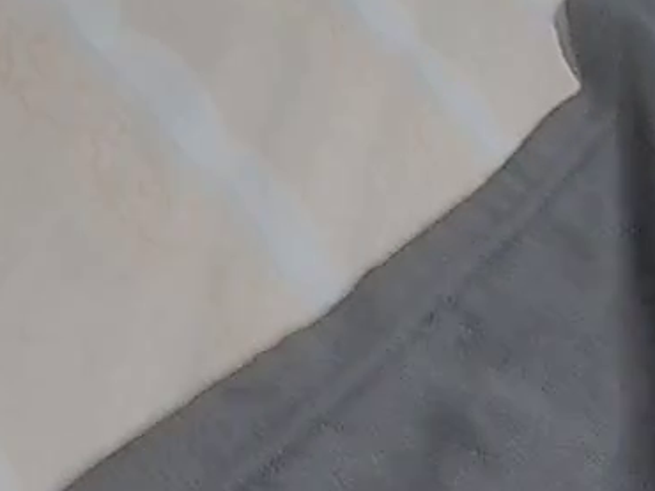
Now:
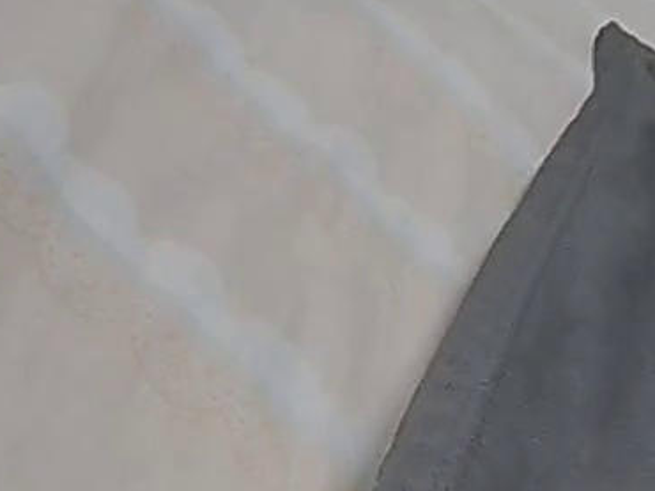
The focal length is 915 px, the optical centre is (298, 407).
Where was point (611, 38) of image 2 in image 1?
out of view
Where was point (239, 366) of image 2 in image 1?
[124, 84]
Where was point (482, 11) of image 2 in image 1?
out of view
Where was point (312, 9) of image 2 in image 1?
out of view
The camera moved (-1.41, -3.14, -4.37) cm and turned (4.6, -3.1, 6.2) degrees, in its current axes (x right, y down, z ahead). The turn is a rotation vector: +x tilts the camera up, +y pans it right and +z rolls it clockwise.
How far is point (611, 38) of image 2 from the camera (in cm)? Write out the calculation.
Match in image 1: out of view, so can't triangulate
Depth ~ 38.1 cm
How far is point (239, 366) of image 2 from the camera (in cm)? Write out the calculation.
Match in image 1: (124, 84)
Lens distortion: too large to triangulate
Depth ~ 20.3 cm
